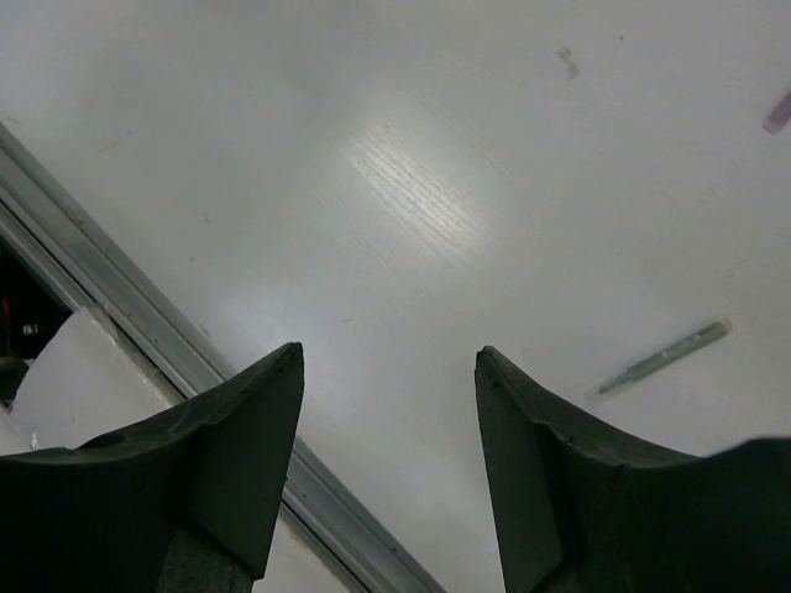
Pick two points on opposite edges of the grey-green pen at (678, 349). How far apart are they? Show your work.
True span ≈ 10.3 cm
Edge pixels: (598, 391), (724, 326)
Apparent span = √((724 − 598)² + (391 − 326)²) = 142 px
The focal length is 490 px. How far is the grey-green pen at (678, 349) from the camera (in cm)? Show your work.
Depth = focal length × true span / apparent span = 490 × 10.3 / 142 = 35.5 cm
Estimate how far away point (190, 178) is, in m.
0.448
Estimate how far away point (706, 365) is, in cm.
36.4
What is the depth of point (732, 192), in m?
0.359
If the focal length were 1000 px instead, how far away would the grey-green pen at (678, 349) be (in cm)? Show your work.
Depth = focal length × true span / apparent span = 1000 × 10.3 / 142 = 72.5 cm
